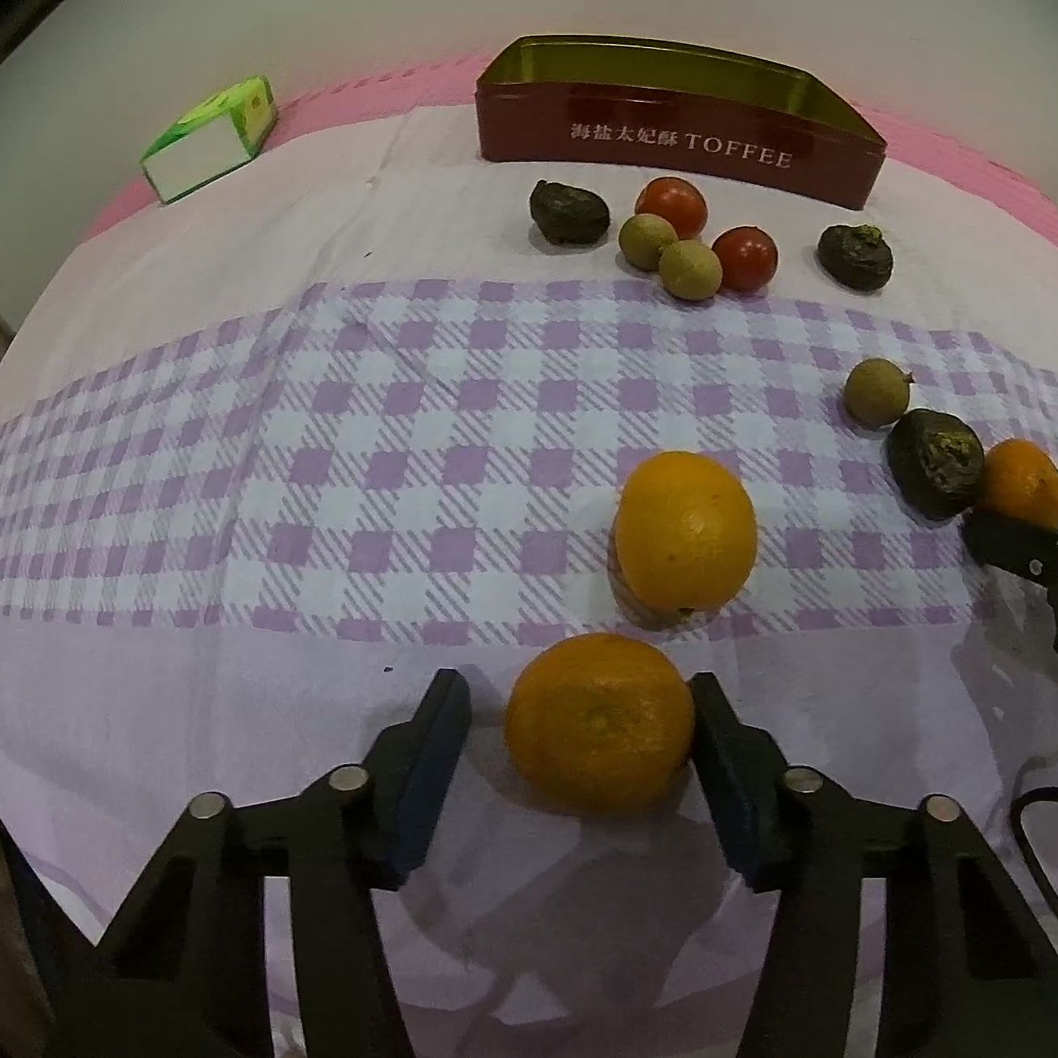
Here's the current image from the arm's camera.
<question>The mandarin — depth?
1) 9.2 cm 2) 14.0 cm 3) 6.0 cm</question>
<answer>1)</answer>
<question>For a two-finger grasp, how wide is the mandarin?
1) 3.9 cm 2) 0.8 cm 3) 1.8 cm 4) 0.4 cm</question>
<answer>1)</answer>
